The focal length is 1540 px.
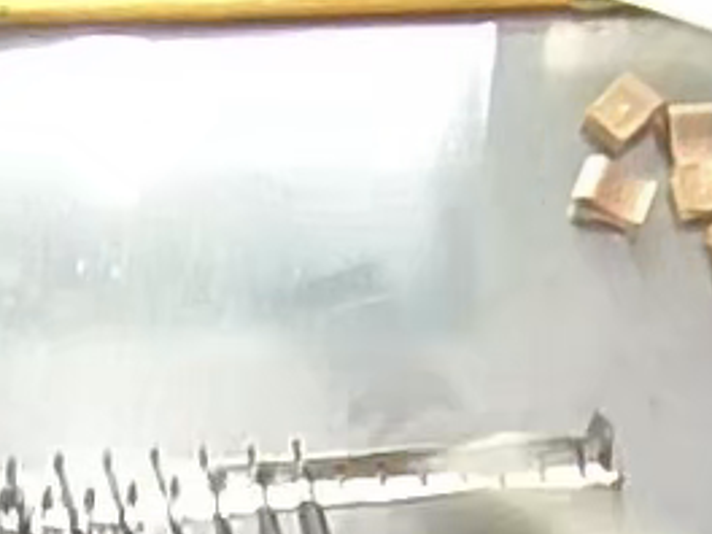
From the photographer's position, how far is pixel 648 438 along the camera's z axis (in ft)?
1.775

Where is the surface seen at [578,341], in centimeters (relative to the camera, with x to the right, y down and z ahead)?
(8.0, 2.6, 56.1)

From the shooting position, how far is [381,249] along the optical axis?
579mm

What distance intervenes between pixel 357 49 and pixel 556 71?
0.082 m

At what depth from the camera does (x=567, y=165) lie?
59.8 centimetres

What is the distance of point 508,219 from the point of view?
1.923 ft

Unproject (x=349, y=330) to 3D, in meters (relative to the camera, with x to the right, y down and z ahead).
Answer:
(-0.003, 0.023, 0.558)

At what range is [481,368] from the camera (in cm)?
55.3

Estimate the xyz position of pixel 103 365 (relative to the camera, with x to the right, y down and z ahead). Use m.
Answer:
(-0.088, 0.034, 0.541)

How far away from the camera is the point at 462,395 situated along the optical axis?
0.547 m

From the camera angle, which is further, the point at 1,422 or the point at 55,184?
the point at 55,184

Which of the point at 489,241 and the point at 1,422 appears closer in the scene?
the point at 1,422

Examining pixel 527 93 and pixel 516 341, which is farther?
pixel 527 93

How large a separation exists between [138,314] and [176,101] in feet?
0.335

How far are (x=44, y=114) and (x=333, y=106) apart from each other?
0.376 ft

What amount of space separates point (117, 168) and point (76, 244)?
3.6 cm

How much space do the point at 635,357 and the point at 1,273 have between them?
0.232 metres

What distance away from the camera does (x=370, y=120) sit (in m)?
0.612

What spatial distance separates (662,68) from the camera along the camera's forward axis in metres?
0.621

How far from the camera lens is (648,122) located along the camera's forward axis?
0.607 m

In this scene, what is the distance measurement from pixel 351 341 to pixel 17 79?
6.92 inches
